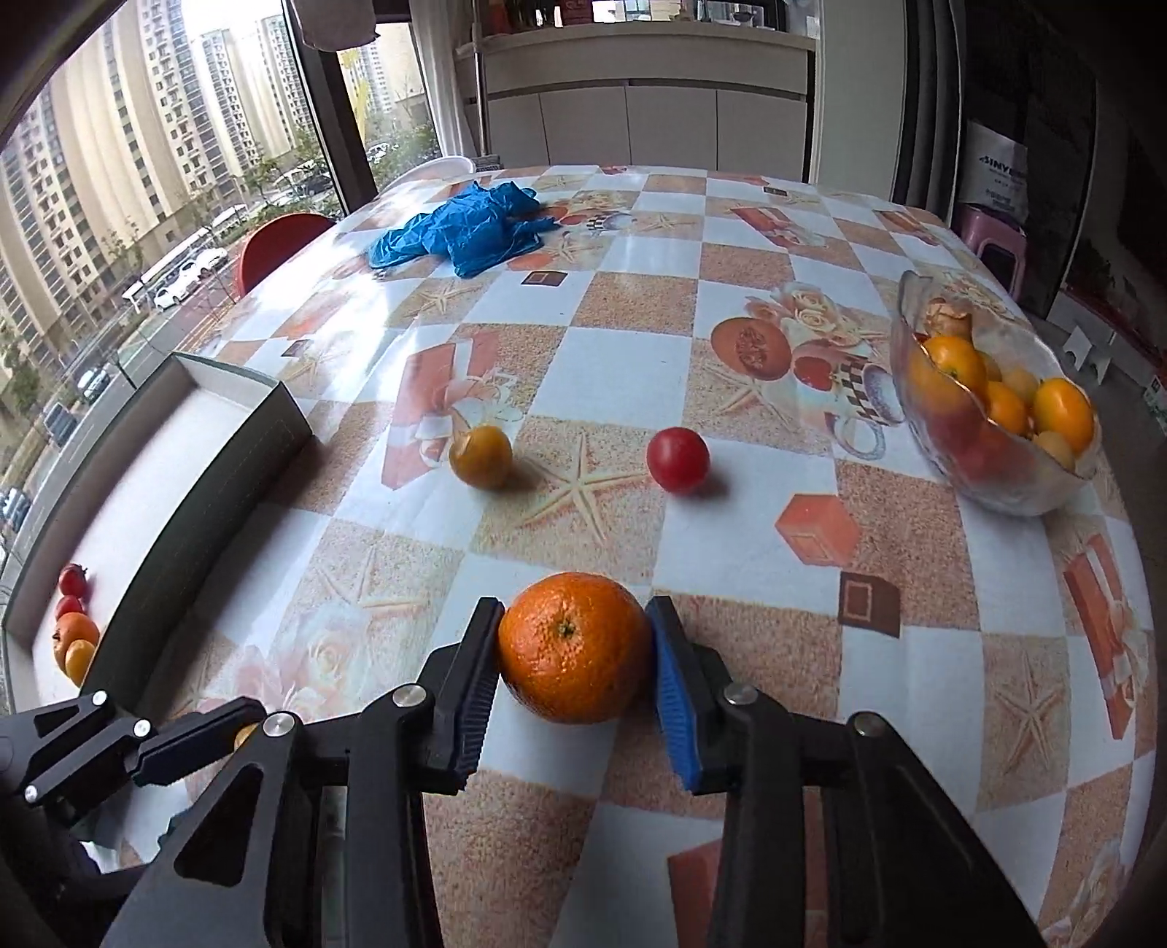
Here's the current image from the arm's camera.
The large orange at [573, 636] width? Answer in a sentence.
From the image, the width of the large orange at [573, 636] is estimated at 1.4 inches.
What's the distance to the red tomato at [678, 456] from the camera position? Answer in a sentence.
Measured from the camera, the red tomato at [678, 456] is 5.7 inches away.
How far are the yellow fruit at [480, 452] and the red tomato at [678, 456] from each other? Reply in plain English.
Straight-line distance, the yellow fruit at [480, 452] to the red tomato at [678, 456]: 2.7 inches.
whats closer to the camera the yellow fruit at [480, 452] or the blue cloth
Answer in a sentence.
The yellow fruit at [480, 452] and the blue cloth differ in depth, and the closer of them is the yellow fruit.
